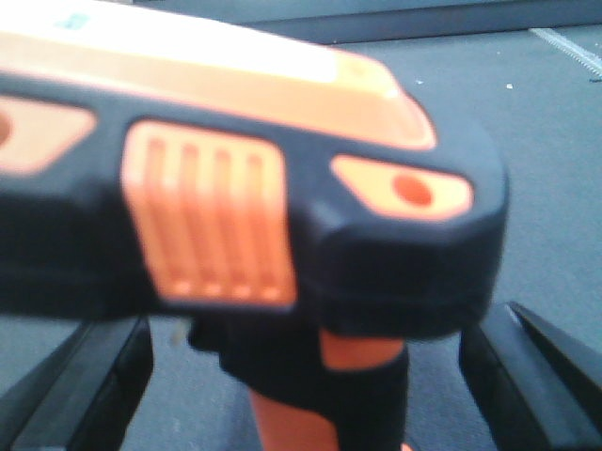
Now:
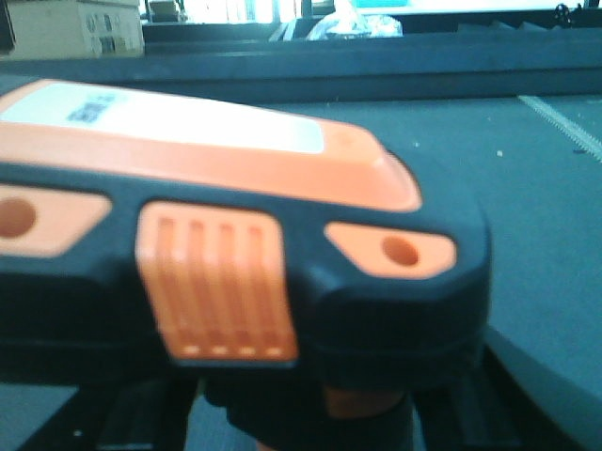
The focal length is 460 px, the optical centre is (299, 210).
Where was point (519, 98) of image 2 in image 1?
[531, 30]
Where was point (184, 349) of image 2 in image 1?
moved
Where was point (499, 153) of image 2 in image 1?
[509, 86]
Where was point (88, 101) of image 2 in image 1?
moved
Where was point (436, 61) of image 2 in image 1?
out of view
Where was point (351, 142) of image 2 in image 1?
moved
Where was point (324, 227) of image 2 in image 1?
moved
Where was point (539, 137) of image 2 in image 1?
[553, 69]
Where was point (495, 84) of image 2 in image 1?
[505, 16]
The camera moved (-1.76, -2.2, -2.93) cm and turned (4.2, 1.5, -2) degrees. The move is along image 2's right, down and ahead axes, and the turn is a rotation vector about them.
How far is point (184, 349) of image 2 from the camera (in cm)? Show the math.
Match in image 1: it moved, so can't triangulate
Depth by eye ≈ 6.4 cm
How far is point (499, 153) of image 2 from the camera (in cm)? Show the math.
Match in image 1: (509, 86)
Lens distortion: small
With the camera's turn undone = (509, 86) rotated by (-4.2, -1.5, 2) degrees = (495, 130)
Disparity in y = 130 − 153 = -23 px
Pixels from centre = 130 − 210 = -80 px
Depth = (focal length × move down − pixels from centre × move ahead) / disparity = (460 × (-2.2) − (-80) × (-2.93)) / (-23) = (-1012 − 234.4) / (-23) = -1246.4 / (-23) = 54.2 cm
